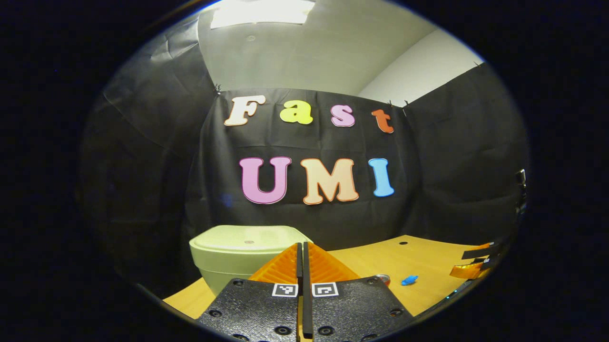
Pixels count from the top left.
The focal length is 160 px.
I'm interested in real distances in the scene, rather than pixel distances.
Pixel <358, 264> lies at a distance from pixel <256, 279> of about six hundred ten millimetres.
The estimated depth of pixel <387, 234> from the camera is seven hundred seventy-five millimetres.
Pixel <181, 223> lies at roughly five hundred ninety-seven millimetres from the camera.
